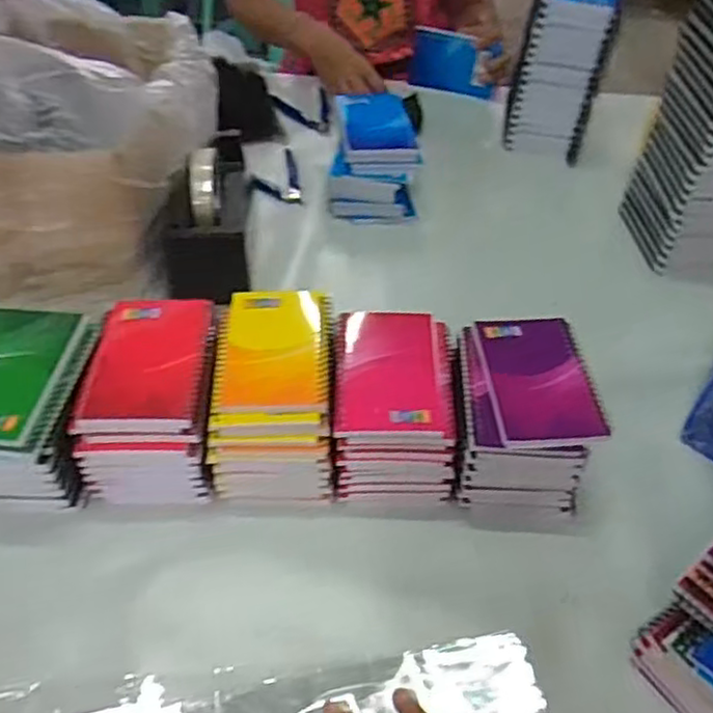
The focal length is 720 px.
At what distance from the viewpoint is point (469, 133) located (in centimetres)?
102.8

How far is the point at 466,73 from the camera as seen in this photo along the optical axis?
43.35 inches

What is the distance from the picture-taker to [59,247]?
61.8 centimetres

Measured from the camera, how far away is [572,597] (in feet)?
1.695

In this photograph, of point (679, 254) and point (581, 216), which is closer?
point (679, 254)

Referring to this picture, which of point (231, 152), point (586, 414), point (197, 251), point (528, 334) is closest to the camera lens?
point (586, 414)

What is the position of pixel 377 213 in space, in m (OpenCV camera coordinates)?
(0.025, -0.171, 0.858)

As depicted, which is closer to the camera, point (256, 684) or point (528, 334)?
point (256, 684)

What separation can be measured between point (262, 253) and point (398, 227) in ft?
0.557

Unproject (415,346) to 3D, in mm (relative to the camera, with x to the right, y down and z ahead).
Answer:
(49, -9, 595)

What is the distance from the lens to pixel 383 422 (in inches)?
21.01

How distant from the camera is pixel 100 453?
1.769 ft

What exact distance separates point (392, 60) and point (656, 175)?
0.691 m

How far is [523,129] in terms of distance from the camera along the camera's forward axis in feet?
3.222

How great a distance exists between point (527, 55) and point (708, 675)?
2.535 ft

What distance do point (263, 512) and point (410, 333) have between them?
0.626ft

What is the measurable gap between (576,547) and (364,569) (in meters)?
0.163

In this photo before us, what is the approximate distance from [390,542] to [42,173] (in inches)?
16.37

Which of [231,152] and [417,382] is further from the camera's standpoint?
[231,152]

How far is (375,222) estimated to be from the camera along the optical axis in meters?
0.863

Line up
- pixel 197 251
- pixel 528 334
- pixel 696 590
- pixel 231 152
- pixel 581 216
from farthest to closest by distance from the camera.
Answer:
pixel 581 216, pixel 231 152, pixel 197 251, pixel 528 334, pixel 696 590

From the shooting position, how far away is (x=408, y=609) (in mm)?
522

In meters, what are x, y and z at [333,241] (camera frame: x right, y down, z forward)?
(-0.026, -0.133, 0.830)
